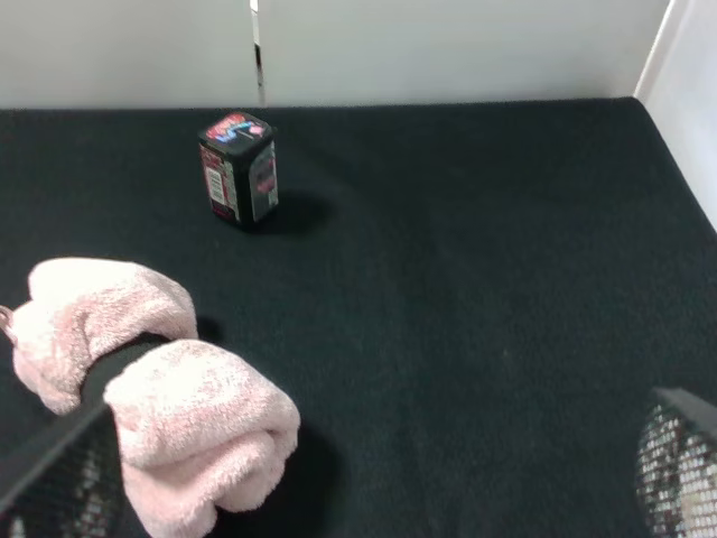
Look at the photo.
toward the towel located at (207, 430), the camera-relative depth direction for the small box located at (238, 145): closer
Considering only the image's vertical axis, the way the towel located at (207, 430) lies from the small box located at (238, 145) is down.
